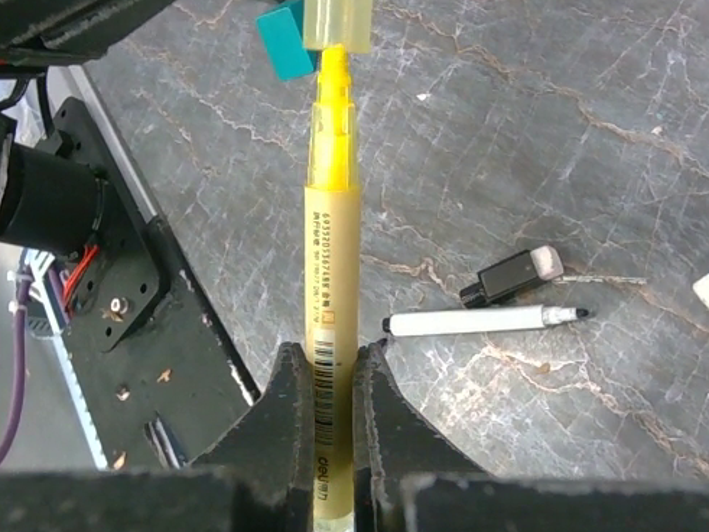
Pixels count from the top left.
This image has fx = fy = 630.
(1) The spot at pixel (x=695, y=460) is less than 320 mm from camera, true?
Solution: Yes
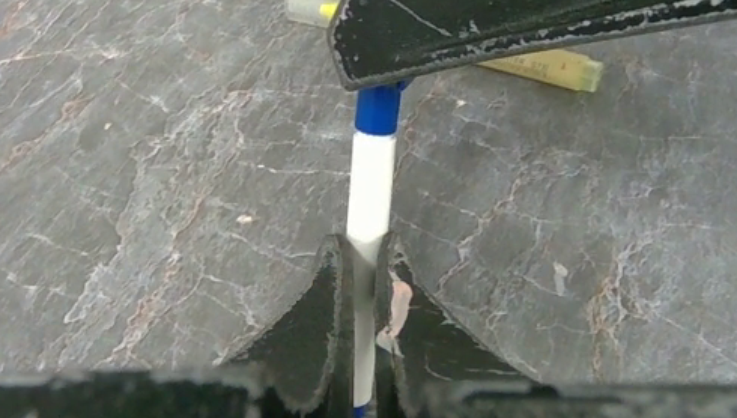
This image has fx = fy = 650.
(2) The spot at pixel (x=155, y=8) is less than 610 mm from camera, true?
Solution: Yes
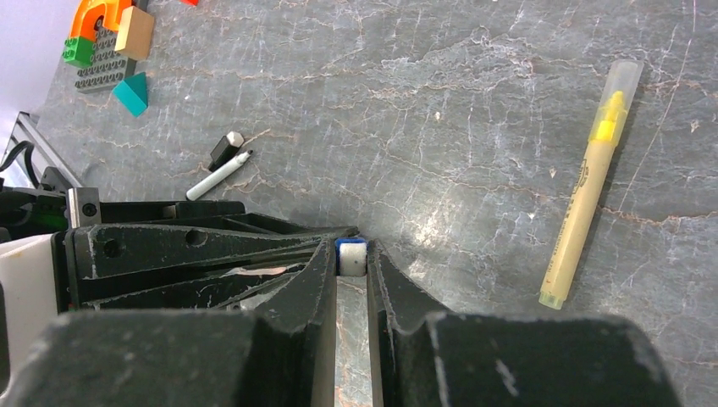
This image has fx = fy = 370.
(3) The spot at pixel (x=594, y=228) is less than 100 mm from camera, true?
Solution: No
